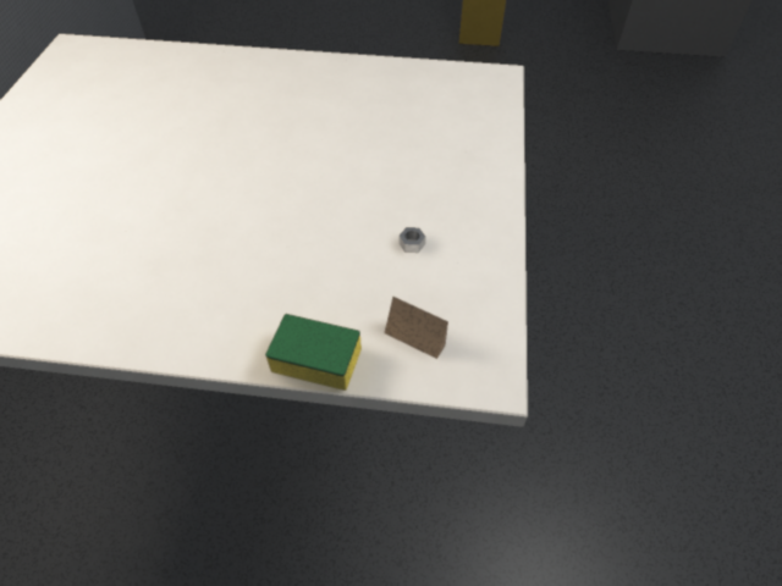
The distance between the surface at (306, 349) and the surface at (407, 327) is 4.9in.
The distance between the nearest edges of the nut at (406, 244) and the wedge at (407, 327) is 4.5in.
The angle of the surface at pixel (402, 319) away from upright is 23 degrees.
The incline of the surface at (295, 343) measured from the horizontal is 0 degrees.
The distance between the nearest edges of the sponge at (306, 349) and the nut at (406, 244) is 6.4in.
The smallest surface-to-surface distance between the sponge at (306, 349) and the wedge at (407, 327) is 1.4in.
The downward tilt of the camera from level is 53 degrees.
